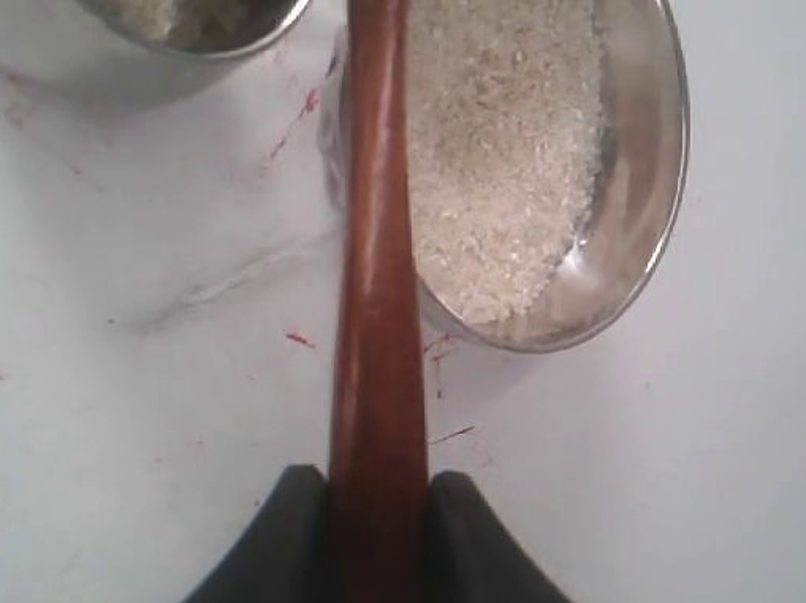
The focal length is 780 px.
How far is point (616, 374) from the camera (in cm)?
38.0
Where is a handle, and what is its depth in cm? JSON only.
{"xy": [377, 447], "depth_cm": 11.2}
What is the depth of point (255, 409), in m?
0.272
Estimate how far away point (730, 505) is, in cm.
44.0
